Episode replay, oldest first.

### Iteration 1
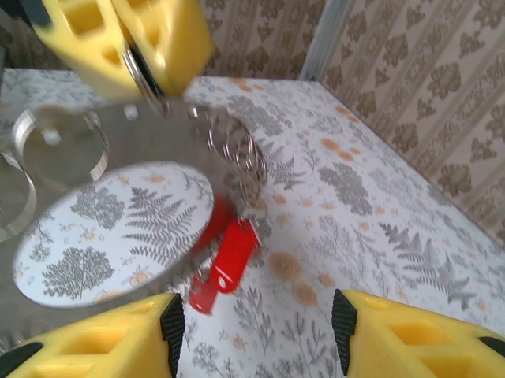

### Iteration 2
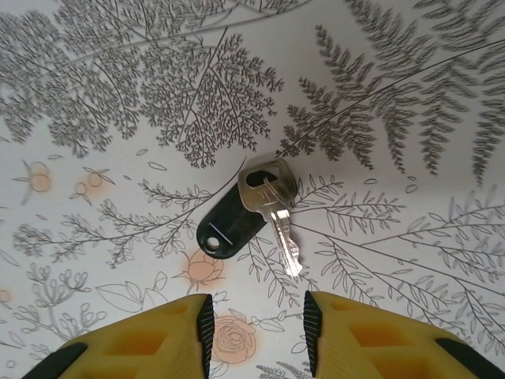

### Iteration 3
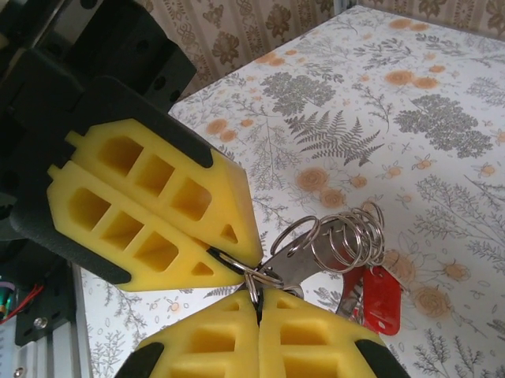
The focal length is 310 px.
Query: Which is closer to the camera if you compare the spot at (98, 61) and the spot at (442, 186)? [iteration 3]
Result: the spot at (98, 61)
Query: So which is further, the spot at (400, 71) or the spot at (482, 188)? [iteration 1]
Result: the spot at (400, 71)
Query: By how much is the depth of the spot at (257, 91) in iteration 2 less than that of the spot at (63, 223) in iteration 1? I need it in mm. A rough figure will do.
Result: 217 millimetres
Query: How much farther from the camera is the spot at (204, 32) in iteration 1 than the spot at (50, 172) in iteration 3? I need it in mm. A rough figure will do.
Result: 25 millimetres
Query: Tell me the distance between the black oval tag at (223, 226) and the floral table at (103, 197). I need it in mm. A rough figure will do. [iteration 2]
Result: approximately 62 millimetres
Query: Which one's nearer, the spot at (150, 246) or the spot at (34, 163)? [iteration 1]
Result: the spot at (34, 163)
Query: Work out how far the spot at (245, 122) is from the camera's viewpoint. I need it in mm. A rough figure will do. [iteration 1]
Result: approximately 605 millimetres
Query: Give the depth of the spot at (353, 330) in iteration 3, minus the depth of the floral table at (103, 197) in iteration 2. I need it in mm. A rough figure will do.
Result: -83 millimetres
